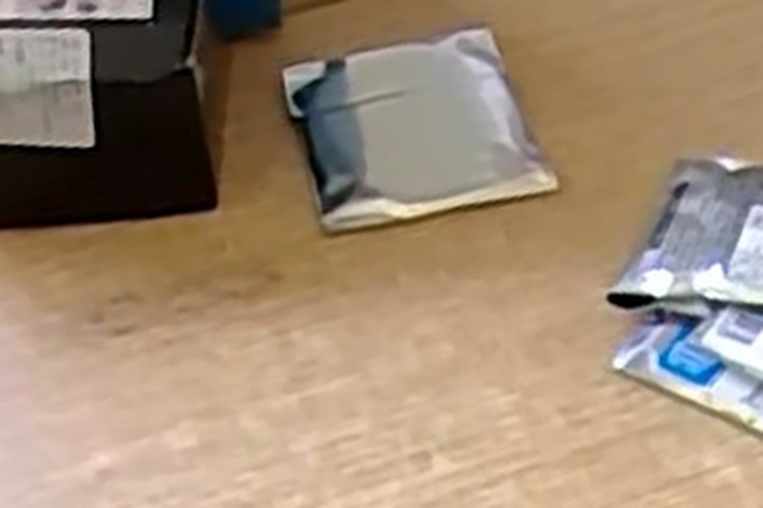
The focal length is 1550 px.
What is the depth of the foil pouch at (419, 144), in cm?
46.5
